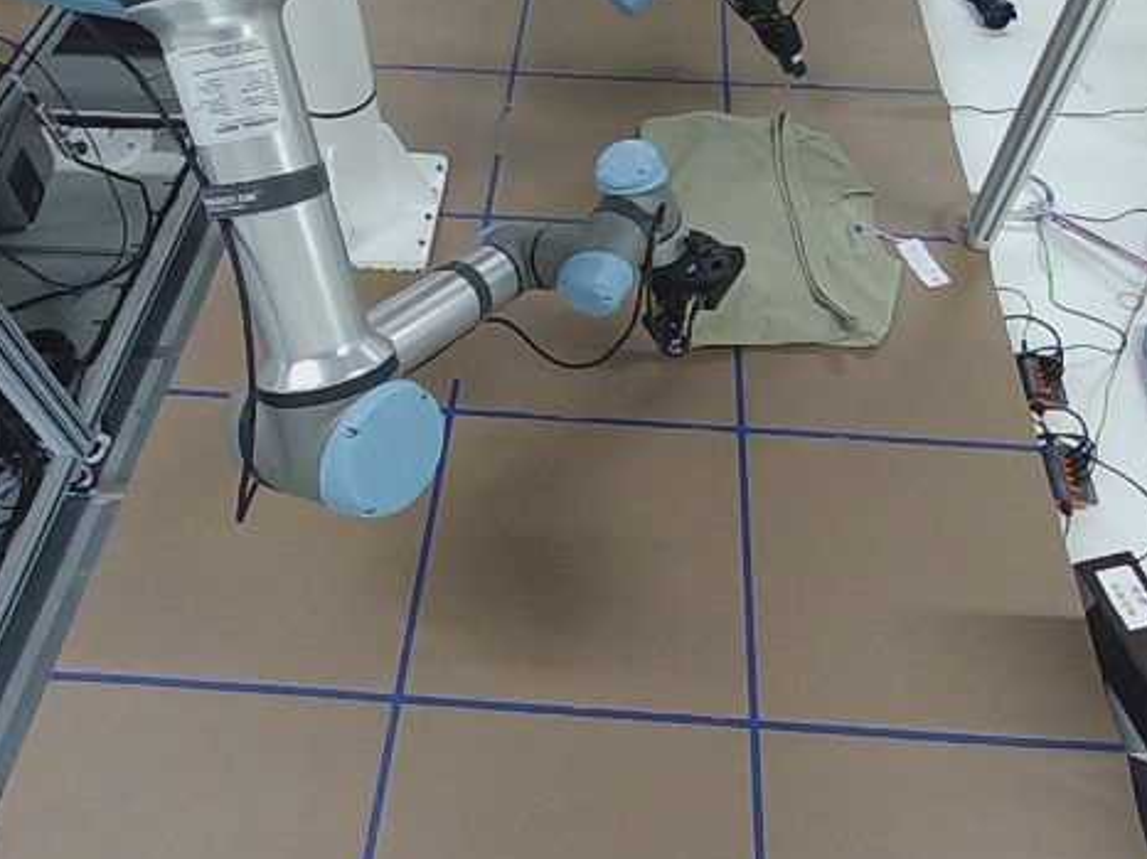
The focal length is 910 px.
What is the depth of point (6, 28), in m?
1.827
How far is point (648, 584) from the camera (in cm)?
110.0
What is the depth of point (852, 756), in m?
0.984
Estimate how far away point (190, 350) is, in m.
1.301
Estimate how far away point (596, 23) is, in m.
1.798
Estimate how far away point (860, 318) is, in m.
1.308
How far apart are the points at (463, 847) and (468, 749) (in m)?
0.099
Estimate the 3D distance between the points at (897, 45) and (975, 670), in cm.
128.1
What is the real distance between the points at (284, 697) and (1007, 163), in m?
1.205
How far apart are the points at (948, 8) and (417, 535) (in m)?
1.753
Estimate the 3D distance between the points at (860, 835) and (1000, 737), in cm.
19.9
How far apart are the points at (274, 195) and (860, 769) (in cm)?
81.2
